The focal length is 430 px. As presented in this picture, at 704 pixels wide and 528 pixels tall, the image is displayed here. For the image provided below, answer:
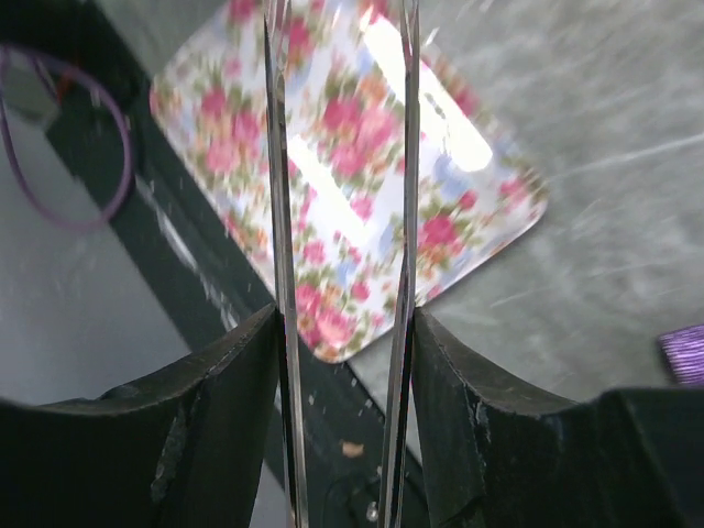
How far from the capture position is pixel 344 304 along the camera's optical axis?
354 millimetres

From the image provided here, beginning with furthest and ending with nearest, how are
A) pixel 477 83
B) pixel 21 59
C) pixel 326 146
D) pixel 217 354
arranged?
pixel 21 59
pixel 326 146
pixel 477 83
pixel 217 354

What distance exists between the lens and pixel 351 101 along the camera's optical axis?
1.133 ft

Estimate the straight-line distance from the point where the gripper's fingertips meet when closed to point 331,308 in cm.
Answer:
21.0

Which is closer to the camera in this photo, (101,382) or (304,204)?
(304,204)

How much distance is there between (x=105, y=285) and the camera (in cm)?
42.2

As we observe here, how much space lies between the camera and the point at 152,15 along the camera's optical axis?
402mm

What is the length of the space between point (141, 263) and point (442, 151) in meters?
0.295

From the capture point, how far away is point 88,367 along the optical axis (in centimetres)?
43.2

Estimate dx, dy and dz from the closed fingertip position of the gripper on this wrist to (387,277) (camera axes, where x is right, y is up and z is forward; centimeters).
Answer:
(2.7, 0.6, 19.4)

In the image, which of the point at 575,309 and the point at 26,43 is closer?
the point at 575,309

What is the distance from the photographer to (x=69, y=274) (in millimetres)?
435

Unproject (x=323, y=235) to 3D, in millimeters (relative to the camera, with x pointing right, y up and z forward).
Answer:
(-30, 21, 356)

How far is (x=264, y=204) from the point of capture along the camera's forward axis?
14.60 inches

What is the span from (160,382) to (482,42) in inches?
12.94

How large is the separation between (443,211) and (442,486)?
0.261 meters

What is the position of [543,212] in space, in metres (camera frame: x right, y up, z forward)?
(0.133, 0.035, 0.312)

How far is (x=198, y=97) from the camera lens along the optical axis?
386 mm

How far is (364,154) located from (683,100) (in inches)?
8.72

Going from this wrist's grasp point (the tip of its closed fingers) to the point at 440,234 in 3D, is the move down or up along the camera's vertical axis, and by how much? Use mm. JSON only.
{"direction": "up", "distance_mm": 39}

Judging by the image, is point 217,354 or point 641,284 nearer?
point 217,354

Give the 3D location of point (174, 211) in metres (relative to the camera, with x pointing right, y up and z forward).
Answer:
(-0.172, 0.046, 0.398)

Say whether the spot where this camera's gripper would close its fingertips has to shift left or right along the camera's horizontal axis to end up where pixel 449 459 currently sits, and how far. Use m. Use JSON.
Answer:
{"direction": "right", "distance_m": 0.022}

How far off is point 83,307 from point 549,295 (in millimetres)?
434

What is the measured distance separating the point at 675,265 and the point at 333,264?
0.245 meters

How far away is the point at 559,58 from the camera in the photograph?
30.6 centimetres

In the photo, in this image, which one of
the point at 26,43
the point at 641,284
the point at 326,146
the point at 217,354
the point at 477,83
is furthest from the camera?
the point at 26,43
